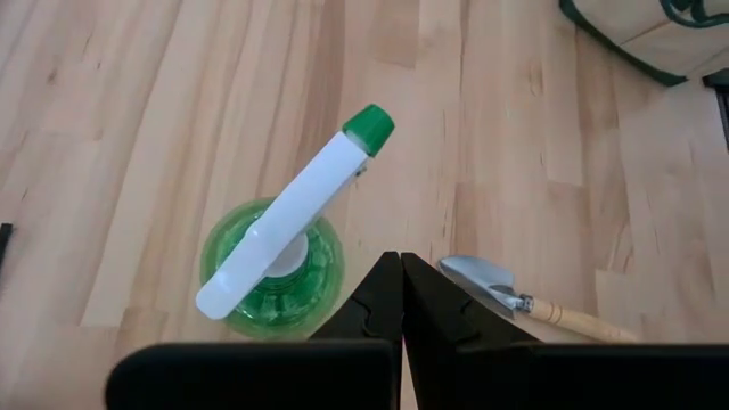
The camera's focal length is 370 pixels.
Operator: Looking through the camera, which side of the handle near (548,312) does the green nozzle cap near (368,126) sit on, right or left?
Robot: left
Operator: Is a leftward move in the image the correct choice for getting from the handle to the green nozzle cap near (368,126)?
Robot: yes
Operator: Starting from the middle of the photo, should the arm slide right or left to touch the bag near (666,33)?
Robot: right
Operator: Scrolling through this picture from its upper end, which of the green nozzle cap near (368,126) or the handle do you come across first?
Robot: the green nozzle cap
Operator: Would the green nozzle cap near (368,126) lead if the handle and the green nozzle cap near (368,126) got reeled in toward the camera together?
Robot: yes
